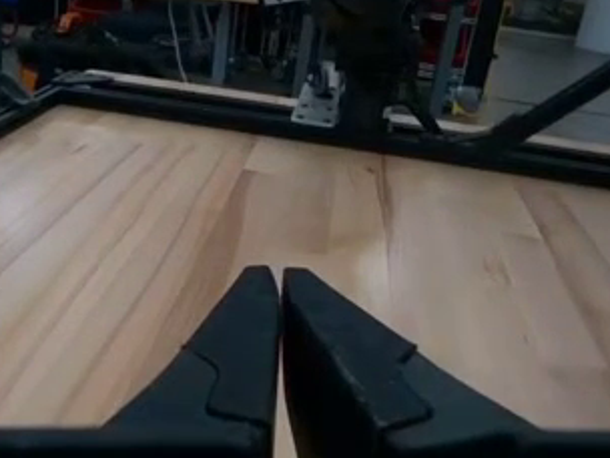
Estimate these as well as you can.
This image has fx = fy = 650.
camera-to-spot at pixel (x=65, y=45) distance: 227.7cm
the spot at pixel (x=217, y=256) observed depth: 47.9cm
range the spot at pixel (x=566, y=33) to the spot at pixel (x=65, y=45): 367.0cm
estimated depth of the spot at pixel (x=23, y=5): 296.2cm
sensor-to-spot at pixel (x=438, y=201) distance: 64.1cm
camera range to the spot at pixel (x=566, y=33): 466.9cm
